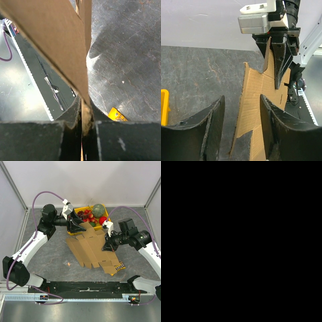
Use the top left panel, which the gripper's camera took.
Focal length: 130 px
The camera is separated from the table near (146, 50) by 34.0 centimetres.
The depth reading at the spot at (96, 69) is 39.5 centimetres.
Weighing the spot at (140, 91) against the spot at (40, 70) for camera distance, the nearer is the spot at (140, 91).
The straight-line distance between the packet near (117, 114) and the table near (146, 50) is 19.1 centimetres.
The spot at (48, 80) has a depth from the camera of 46.0 centimetres.
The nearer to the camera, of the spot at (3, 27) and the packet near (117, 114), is the packet near (117, 114).
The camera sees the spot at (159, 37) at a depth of 32.6 centimetres.
